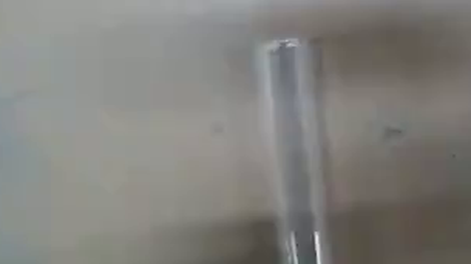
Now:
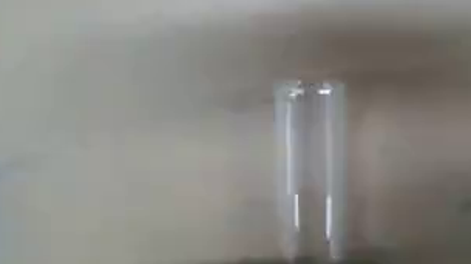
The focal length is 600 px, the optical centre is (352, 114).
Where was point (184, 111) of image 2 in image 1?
[158, 53]
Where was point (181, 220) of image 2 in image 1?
[156, 143]
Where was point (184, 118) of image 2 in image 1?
[158, 58]
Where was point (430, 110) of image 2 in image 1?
[358, 54]
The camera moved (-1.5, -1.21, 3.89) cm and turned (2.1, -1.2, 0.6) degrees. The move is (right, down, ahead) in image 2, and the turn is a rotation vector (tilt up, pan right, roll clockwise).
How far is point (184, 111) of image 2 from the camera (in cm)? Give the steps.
Match in image 1: (158, 53)
Lens distortion: small
With the camera's turn undone = (158, 53) rotated by (-2.1, 1.2, -0.6) degrees = (172, 77)
Disparity in y = 77 − 111 = -34 px
Pixels from centre = 77 − 114 = -37 px
Depth = (focal length × move down − pixels from centre × move ahead) / disparity = (600 × (-1.21) − (-37) × 3.89) / (-34) = (-726 − (-143.93)) / (-34) = -582.07 / (-34) = 17.1 cm
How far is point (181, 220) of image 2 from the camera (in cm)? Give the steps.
Match in image 1: (156, 143)
Lens distortion: small
With the camera's turn undone = (156, 143) rotated by (-2.1, 1.2, -0.6) degrees = (170, 167)
Disparity in y = 167 − 220 = -53 px
Pixels from centre = 167 − 114 = 53 px
Depth = (focal length × move down − pixels from centre × move ahead) / disparity = (600 × (-1.21) − 53 × 3.89) / (-53) = (-726 − 206.17) / (-53) = -932.17 / (-53) = 17.6 cm
